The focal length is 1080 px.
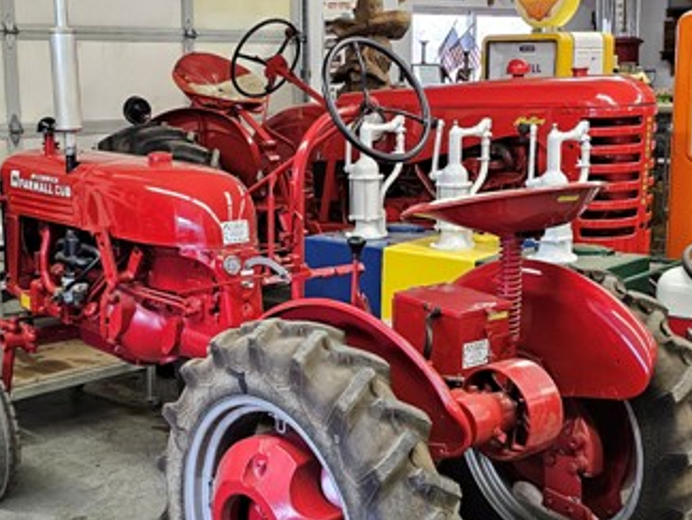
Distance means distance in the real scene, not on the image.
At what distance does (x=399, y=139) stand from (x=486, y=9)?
386 cm

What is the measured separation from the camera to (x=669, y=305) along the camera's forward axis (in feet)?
10.7

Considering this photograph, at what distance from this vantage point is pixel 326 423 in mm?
2063

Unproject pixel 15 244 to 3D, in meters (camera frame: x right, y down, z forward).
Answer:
(-1.32, -0.06, 4.28)

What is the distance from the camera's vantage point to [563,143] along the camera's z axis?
467 centimetres

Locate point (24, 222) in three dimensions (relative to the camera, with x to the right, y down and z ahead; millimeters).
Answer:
(-1292, -150, 4291)

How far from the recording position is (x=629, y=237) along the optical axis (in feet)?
15.9

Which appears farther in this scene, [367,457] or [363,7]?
[363,7]

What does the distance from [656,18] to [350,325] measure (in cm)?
834

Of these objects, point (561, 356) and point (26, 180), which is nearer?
point (561, 356)

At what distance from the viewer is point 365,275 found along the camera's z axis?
391cm

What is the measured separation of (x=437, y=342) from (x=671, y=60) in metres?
7.97

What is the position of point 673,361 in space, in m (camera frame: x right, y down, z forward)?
(0.79, 0.24, 2.61)

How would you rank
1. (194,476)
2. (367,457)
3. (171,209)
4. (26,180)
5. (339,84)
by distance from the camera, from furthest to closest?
(339,84)
(26,180)
(171,209)
(194,476)
(367,457)

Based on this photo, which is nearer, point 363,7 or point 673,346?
point 673,346

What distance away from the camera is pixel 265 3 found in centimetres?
678

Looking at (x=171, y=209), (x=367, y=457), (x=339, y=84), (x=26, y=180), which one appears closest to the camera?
(x=367, y=457)

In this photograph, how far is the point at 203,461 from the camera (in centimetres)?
244

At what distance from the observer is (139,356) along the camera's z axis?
3736 mm

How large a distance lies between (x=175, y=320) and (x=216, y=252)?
331mm

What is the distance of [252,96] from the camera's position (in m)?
5.14

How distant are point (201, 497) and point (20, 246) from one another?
7.15ft

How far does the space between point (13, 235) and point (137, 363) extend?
819mm
